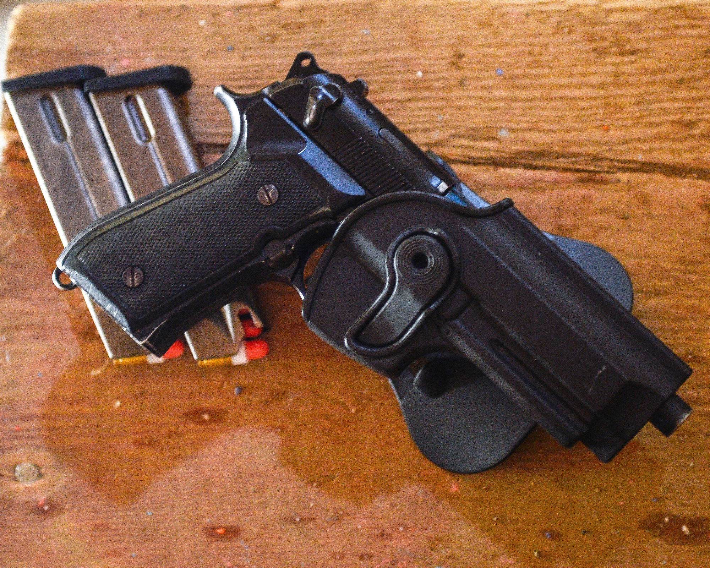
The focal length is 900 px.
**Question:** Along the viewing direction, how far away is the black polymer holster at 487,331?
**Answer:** The depth is 33 cm.

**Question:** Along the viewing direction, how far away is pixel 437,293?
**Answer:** The depth is 33 cm.

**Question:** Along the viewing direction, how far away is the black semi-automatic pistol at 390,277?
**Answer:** The depth is 33 cm.

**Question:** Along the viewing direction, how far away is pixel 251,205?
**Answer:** The depth is 35 cm.

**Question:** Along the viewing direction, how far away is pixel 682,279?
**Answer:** The depth is 39 cm.

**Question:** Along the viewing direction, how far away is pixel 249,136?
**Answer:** The depth is 35 cm.

